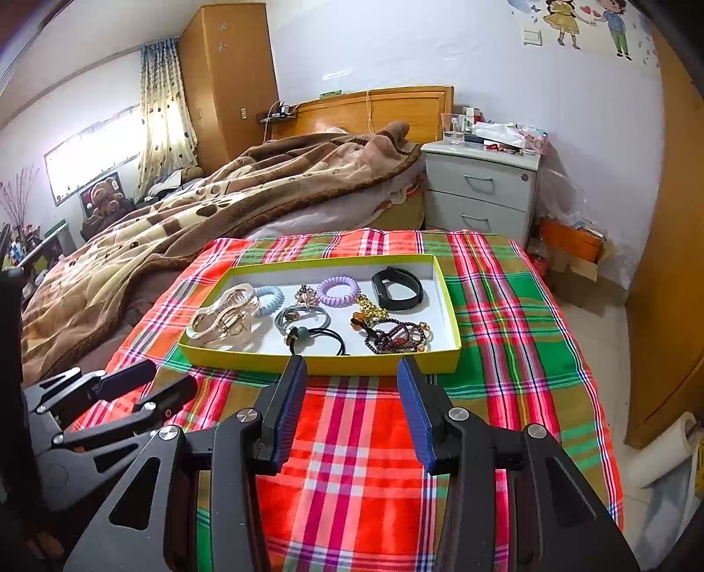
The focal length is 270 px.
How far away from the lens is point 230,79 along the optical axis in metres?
1.378

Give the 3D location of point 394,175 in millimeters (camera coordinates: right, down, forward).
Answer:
(134, -361, 752)

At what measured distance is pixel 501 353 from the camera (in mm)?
226

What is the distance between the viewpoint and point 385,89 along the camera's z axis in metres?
1.097

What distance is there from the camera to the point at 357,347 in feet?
0.847

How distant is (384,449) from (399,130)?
42.10 inches

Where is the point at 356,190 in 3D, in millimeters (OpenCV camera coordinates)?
(17, -285, 701)

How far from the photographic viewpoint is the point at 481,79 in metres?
0.847

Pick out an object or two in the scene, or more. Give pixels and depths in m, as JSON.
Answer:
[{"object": "shallow tray", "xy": [317, 363], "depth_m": 0.223}]

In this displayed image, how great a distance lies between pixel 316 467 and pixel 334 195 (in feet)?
2.074

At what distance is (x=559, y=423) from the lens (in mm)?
157

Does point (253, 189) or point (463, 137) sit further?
point (253, 189)

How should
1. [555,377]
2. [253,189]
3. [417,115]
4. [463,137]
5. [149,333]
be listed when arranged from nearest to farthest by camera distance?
[555,377]
[149,333]
[463,137]
[253,189]
[417,115]

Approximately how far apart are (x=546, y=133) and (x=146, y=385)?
1.365 m

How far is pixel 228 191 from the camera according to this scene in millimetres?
992

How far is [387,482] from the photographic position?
157 millimetres

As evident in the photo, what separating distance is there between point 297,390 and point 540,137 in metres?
1.169

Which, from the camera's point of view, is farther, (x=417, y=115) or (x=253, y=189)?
(x=417, y=115)
